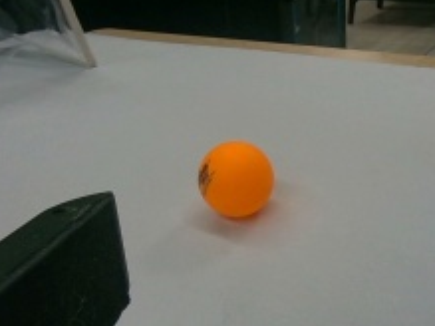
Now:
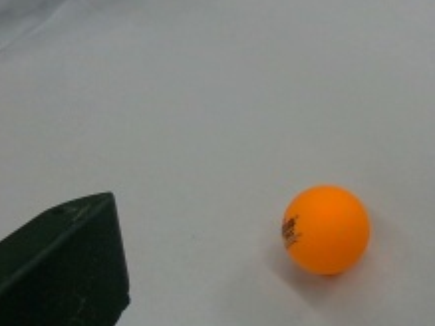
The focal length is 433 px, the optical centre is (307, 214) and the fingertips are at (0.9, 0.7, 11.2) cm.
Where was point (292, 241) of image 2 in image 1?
[208, 181]
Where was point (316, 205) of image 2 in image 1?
[225, 152]
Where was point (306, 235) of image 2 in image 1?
[219, 172]
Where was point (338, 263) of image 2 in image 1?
[250, 200]
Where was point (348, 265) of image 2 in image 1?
[260, 206]
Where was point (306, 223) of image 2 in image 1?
[218, 163]
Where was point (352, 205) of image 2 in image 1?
[256, 153]
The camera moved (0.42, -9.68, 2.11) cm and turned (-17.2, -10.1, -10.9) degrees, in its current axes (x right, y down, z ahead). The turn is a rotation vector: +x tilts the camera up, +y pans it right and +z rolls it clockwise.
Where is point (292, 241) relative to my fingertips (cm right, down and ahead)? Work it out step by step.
In image 1: (208, 181)
Lens distortion: small
Corrected for the turn = (208, 181) rotated by (17.2, 10.1, 10.9) degrees = (303, 34)
Shift in y = 34 - 241 = -207 px
Pixels from centre = 34 - 214 = -180 px
Depth = (focal length * move down - pixels from centre * move ahead) / shift = (433 * (-9.68) - (-180) * 2.11) / (-207) = (-4191.44 - (-379.8)) / (-207) = -3811.64 / (-207) = 18.4 cm
Right of the camera = (x - centre x) * depth / focal length = (292 - 307) * 18.4 / 433 = -0.6 cm
Down from the camera = (y - centre y) * depth / focal length = (241 - 214) * 18.4 / 433 = 1.1 cm
From the fingertips = (right, down, depth) - fingertips = (-0.6, 1.1, 18.4) - (0.9, 0.7, 11.2) = (-1.5, 0.4, 7.2) cm
Between the fingers? no
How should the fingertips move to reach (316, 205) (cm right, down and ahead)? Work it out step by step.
In image 1: (225, 152)
Lens distortion: small
Corrected for the turn = (225, 152) rotated by (17.2, 10.1, 10.9) degrees = (326, 3)
Shift in y = 3 - 205 = -202 px
Pixels from centre = 3 - 214 = -211 px
Depth = (focal length * move down - pixels from centre * move ahead) / shift = (433 * (-9.68) - (-211) * 2.11) / (-202) = (-4191.44 - (-445.21)) / (-202) = -3746.23 / (-202) = 18.5 cm
Right of the camera = (x - centre x) * depth / focal length = (316 - 307) * 18.5 / 433 = 0.4 cm
Down from the camera = (y - centre y) * depth / focal length = (205 - 214) * 18.5 / 433 = -0.4 cm
From the fingertips = (right, down, depth) - fingertips = (0.4, -0.4, 18.5) - (0.9, 0.7, 11.2) = (-0.5, -1.1, 7.3) cm
Between the fingers? no
